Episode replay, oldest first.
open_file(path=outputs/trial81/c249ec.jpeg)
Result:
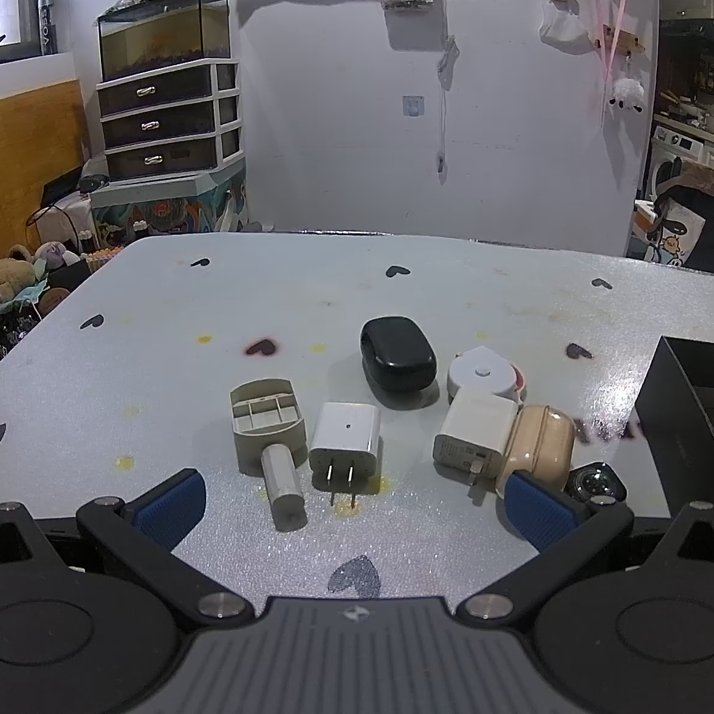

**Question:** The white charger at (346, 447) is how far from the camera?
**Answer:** Approx. 26.8 cm

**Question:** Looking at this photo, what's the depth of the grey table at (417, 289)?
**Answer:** Approx. 47.7 cm

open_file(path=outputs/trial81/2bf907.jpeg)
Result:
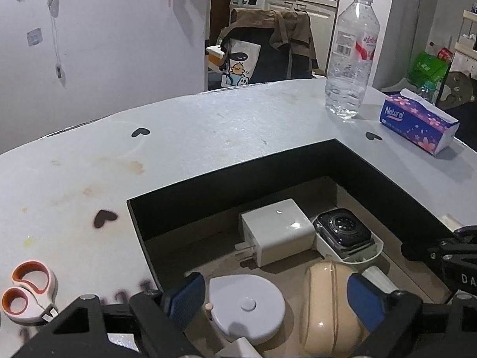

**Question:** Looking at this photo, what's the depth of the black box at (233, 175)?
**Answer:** Approx. 22.8 cm

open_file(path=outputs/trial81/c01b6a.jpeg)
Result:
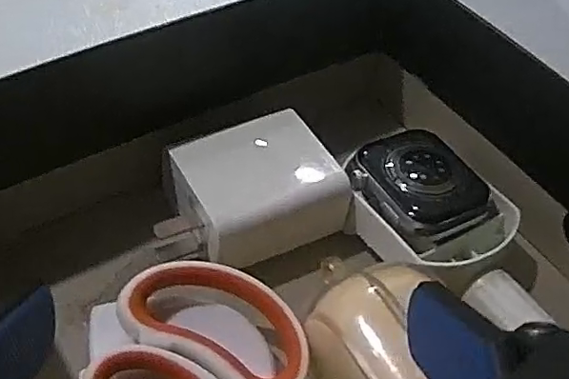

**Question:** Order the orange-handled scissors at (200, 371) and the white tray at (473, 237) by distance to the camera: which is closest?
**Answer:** The orange-handled scissors

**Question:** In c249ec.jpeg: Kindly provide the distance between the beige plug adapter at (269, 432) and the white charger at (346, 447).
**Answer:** Approx. 5.6 cm

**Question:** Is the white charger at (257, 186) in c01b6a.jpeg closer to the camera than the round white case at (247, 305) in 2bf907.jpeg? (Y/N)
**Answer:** N

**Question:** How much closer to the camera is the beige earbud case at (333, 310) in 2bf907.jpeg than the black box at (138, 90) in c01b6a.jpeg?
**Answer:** 6.7 cm

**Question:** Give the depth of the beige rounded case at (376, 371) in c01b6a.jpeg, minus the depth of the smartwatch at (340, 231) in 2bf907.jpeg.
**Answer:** -6.6 cm

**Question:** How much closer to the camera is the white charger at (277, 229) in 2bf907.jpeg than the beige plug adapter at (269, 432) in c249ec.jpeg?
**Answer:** 6.0 cm

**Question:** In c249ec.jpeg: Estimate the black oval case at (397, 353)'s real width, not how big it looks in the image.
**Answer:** Approx. 5.4 cm

